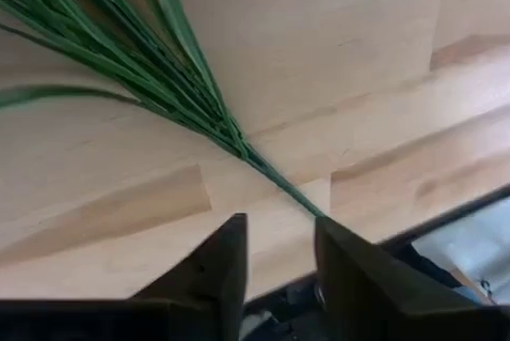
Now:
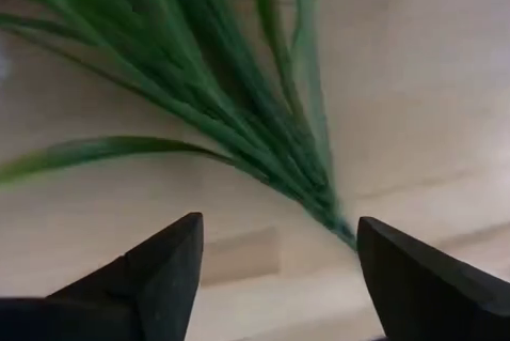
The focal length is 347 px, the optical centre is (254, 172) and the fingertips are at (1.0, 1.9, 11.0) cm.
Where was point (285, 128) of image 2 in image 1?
[165, 60]
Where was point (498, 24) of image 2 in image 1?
out of view
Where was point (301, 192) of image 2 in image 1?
[203, 125]
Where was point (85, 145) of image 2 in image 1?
out of view
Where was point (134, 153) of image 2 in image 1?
[40, 97]
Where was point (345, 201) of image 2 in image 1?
[248, 133]
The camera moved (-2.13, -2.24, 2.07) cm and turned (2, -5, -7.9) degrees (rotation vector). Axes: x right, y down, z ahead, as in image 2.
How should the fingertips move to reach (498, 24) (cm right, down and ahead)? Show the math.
Match in image 1: out of view, so can't triangulate
Depth by eye ~ 10.4 cm
Right of the camera ~ 7.5 cm
Down from the camera ~ -4.5 cm
Offset = (right, down, depth) - fingertips = (7.5, -4.5, 10.4) - (1.0, 1.9, 11.0) = (6.5, -6.4, -0.6) cm
Between the fingers? no
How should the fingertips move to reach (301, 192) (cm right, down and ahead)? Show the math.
Match in image 1: (203, 125)
Lens distortion: small
Without the rotation = (203, 125) rotated by (-2, 5, 7.9) degrees = (240, 133)
Disparity in x = 240 - 301 = -61 px
Pixels from centre = 240 - 254 = -14 px
Depth = (focal length * move right - pixels from centre * move ahead) / disparity = (347 * (-2.13) - (-14) * 2.07) / (-61) = (-739.11 - (-28.98)) / (-61) = -710.13 / (-61) = 11.6 cm
Right of the camera = (x - centre x) * depth / focal length = (301 - 254) * 11.6 / 347 = 1.6 cm
Down from the camera = (y - centre y) * depth / focal length = (192 - 172) * 11.6 / 347 = 0.7 cm
Offset = (right, down, depth) - fingertips = (1.6, 0.7, 11.6) - (1.0, 1.9, 11.0) = (0.6, -1.2, 0.6) cm
Between the fingers? maybe
